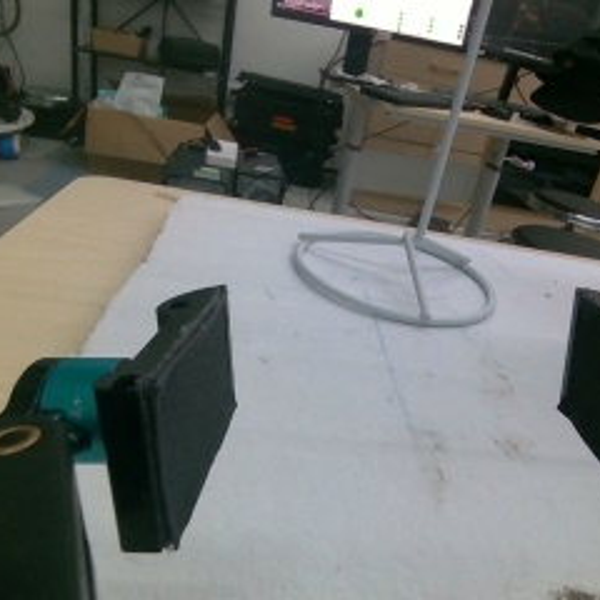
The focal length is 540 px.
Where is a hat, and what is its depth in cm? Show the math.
Pixel: (583, 81)
Edges: (581, 121), (591, 34)
Size in pixels = sqrt((591 - 581)^2 + (121 - 34)^2) = 88 px
True size ≈ 24.4 cm
Depth = focal length * true size / size in pixels = 540 * 24.4 / 88 = 149.7 cm
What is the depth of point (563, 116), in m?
1.642
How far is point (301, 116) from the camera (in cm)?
272.5
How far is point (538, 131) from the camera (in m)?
1.623
